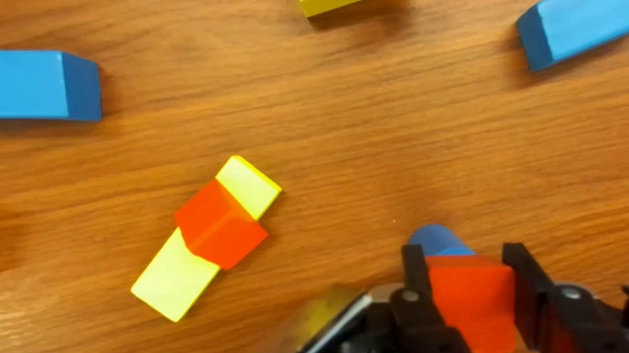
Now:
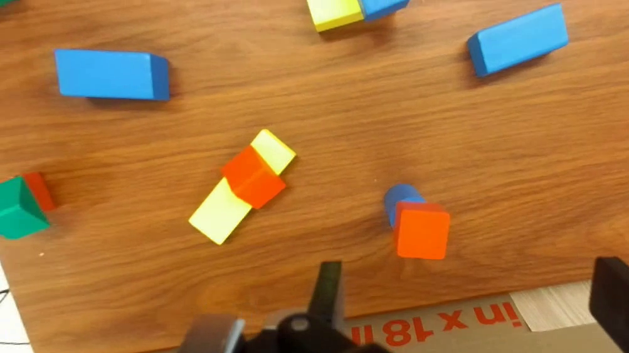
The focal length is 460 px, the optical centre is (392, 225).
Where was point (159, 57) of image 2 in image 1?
[85, 60]
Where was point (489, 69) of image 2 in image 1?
[554, 56]
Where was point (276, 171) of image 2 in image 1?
[253, 215]
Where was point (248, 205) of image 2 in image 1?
[213, 265]
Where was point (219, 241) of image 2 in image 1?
[176, 317]
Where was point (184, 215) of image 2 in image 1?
[128, 281]
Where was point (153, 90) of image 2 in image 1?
[68, 104]
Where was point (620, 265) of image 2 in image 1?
on the gripper
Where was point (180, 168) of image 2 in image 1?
[120, 214]
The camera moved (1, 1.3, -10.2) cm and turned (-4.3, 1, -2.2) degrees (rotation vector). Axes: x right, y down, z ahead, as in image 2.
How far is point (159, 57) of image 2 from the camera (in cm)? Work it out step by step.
In image 1: (85, 60)
Lens distortion: small
With the camera's turn undone = (85, 60) rotated by (4.3, -1, 2.2) degrees = (71, 5)
Disparity in x = 71 − 159 = -88 px
Pixels from centre = 71 − 392 = -321 px
Depth = (focal length × move right − pixels from centre × move ahead) / disparity = (460 × 1 − (-321) × (-10.2)) / (-88) = (460 − 3274.2) / (-88) = -2814.2 / (-88) = 32.0 cm
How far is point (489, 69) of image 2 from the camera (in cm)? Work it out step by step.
In image 1: (554, 56)
Lens distortion: small
With the camera's turn undone = (554, 56) rotated by (4.3, -1, 2.2) degrees = (557, 23)
Disparity in x = 557 − 489 = 68 px
Pixels from centre = 557 − 392 = 165 px
Depth = (focal length × move right − pixels from centre × move ahead) / disparity = (460 × 1 − 165 × (-10.2)) / 68 = (460 − (-1683)) / 68 = 2143 / 68 = 31.5 cm
